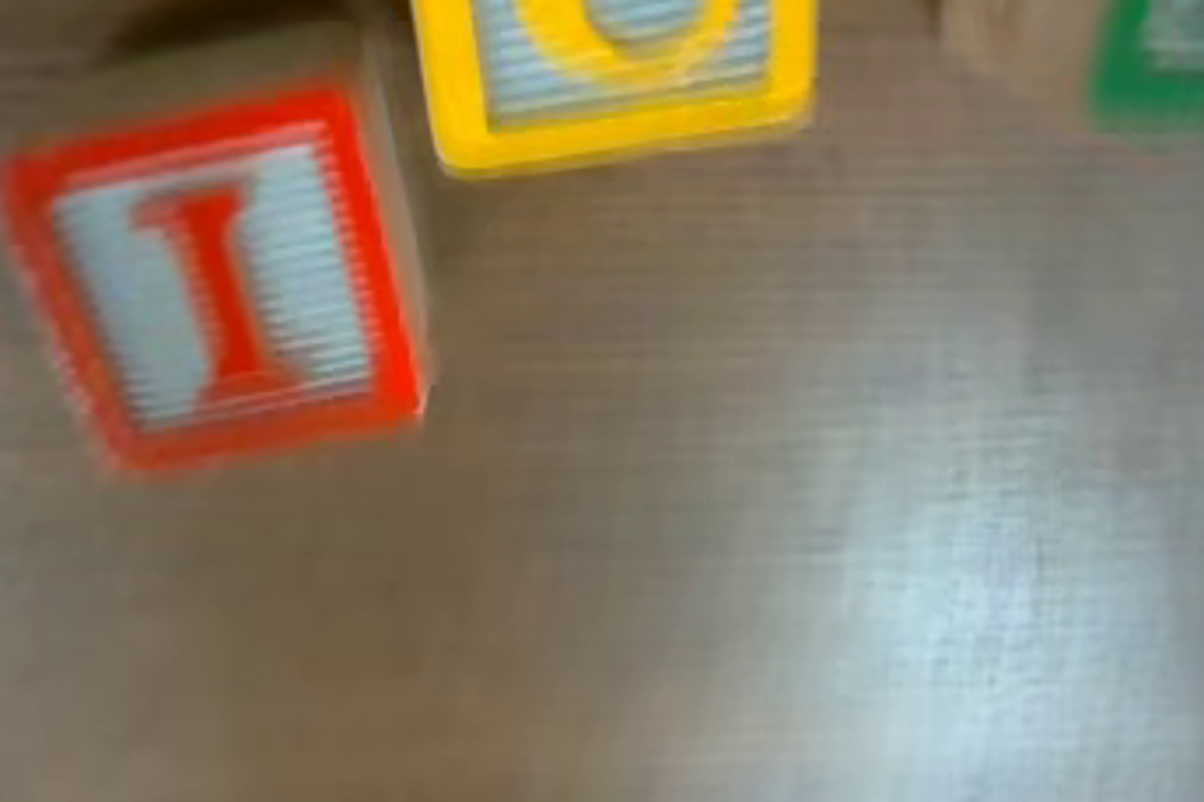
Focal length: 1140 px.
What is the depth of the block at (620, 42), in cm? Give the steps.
Real span: about 3.0 cm
Endpoints: (421, 42), (813, 42)
Apparent span = 813 - 421 = 392 px
Depth = focal length * real span / apparent span = 1140 * 3.0 / 392 = 8.7 cm
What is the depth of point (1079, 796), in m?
0.18
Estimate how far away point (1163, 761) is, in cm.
17.8
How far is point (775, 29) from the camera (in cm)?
8.6
